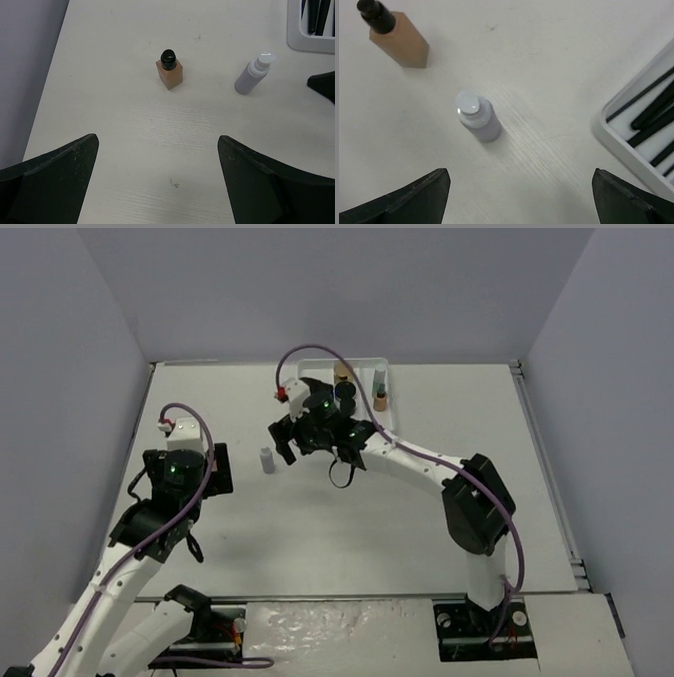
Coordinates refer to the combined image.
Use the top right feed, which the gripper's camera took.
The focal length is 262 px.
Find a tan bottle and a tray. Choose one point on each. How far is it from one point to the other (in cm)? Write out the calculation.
Tan bottle: pixel (399, 40), depth: about 25.4 cm
Tray: pixel (626, 149), depth: about 24.7 cm
Gap across the image: about 24.3 cm
Depth gap = 25.4 - 24.7 = 0.7 cm
Total distance = sqrt(gap across the image^2 + depth gap^2) = sqrt(24.3^2 + 0.7^2) = 24.3 cm
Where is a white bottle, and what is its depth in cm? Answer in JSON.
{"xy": [478, 122], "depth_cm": 21.1}
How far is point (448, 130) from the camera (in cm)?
29.8
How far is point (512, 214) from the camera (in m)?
0.279
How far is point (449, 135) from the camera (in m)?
0.296
